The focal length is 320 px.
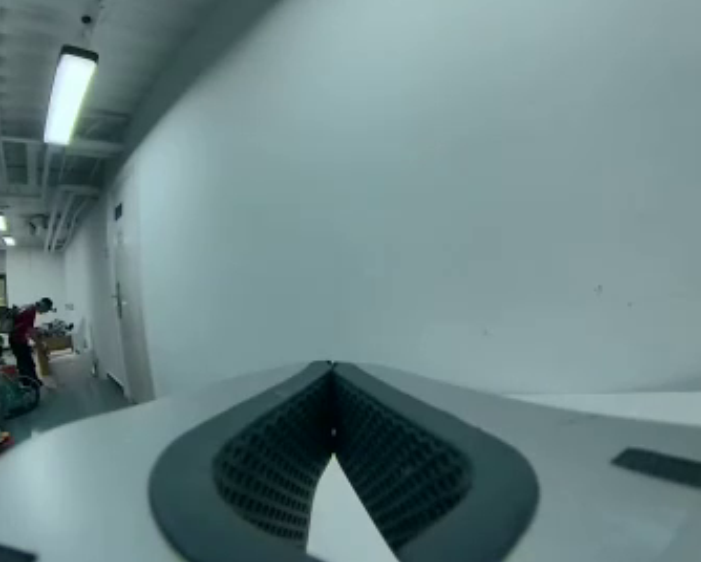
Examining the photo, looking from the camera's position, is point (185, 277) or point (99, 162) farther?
point (99, 162)

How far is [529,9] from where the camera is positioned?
0.509 m

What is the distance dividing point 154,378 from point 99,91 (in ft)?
7.604

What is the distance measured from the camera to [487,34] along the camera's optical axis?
0.581 meters

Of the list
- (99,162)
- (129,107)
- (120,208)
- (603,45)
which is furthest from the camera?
(99,162)

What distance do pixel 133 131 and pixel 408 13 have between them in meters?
2.671

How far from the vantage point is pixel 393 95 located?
761 mm

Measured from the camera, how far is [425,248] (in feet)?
2.534

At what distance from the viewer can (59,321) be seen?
4.639 meters

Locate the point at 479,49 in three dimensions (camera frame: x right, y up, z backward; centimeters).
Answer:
(32.4, 53.9, -60.2)

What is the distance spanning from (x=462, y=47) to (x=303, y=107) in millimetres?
567

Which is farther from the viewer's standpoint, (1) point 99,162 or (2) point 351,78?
(1) point 99,162

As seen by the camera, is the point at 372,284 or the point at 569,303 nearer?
the point at 569,303

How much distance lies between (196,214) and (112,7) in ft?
4.413

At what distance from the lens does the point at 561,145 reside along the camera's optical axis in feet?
1.800

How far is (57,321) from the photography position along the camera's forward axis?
462.2 cm

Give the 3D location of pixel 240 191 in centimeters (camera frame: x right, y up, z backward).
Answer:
(-46.1, 36.2, -123.4)

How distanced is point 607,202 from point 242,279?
122.4cm

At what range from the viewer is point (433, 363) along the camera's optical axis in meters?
0.798

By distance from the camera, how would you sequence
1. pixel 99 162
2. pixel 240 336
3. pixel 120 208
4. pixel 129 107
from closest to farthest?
pixel 240 336 → pixel 129 107 → pixel 120 208 → pixel 99 162

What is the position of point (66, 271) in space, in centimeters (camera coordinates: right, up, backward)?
(-520.3, -8.8, -466.5)

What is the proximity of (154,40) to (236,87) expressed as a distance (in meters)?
1.011

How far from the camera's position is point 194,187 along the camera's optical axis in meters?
1.496
